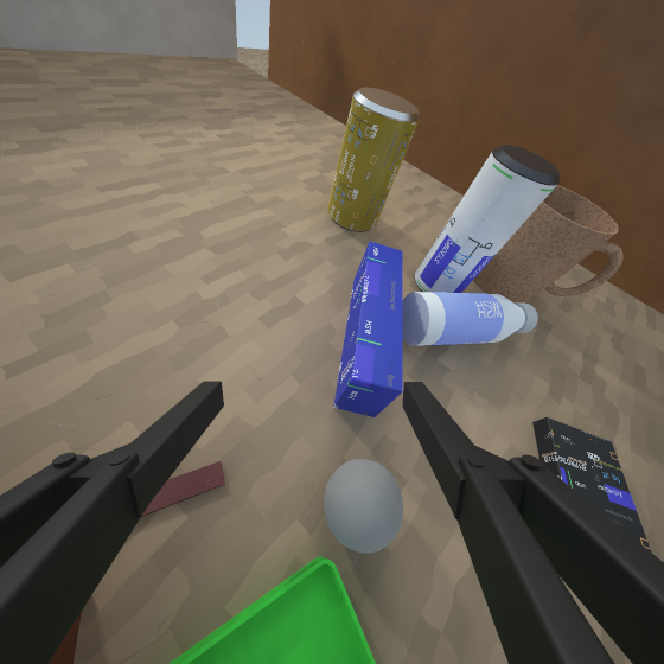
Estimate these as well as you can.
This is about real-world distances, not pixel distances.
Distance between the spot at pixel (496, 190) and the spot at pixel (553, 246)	0.104 metres
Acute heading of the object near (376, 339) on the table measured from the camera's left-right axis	81 deg
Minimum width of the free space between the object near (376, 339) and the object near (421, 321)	0.013 metres
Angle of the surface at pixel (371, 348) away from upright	90 deg
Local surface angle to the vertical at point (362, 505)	69 deg
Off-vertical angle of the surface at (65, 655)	0 deg
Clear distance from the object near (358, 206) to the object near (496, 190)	0.079 metres
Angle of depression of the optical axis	52 deg
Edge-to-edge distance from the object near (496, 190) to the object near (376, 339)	0.041 metres
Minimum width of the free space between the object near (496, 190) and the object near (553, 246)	0.032 metres
